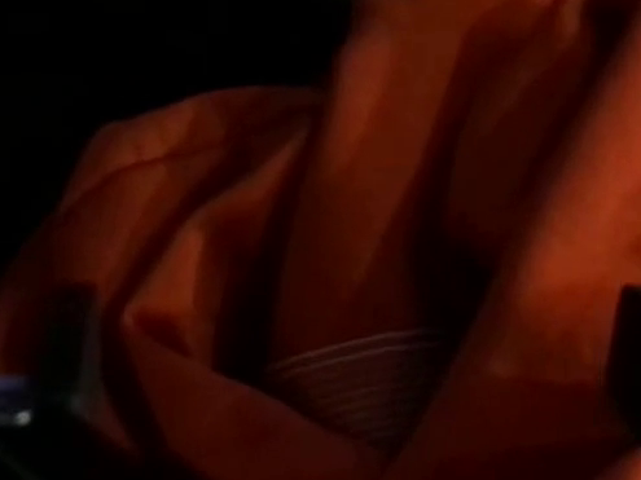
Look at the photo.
Point (127, 317) appears at a camera distance of 31.0 centimetres.
Point (44, 260) appears at a camera distance of 34.7 centimetres.
Point (56, 218) appears at a camera distance of 34.6 centimetres.
